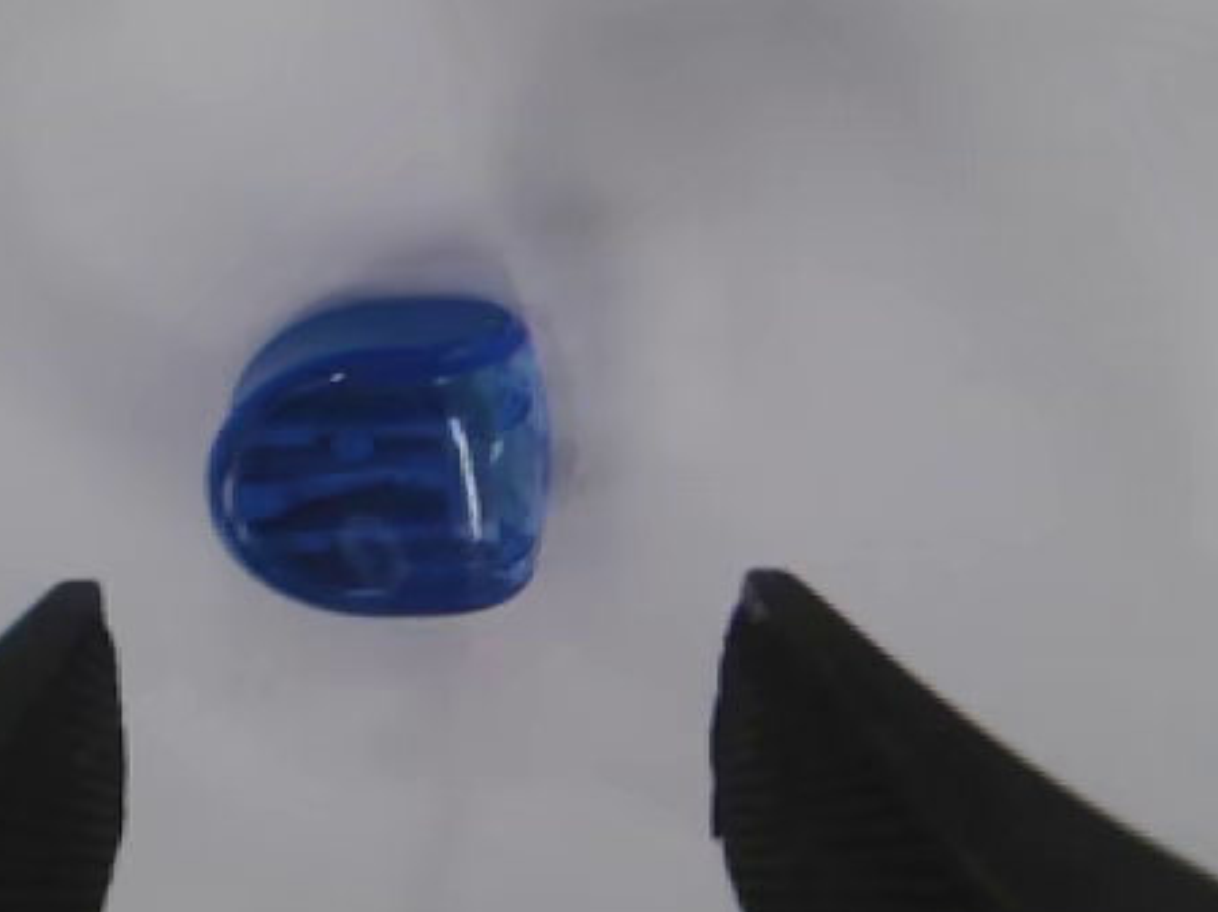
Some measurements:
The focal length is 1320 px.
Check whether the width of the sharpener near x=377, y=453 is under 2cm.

No.

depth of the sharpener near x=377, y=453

Roughly 15.6cm.

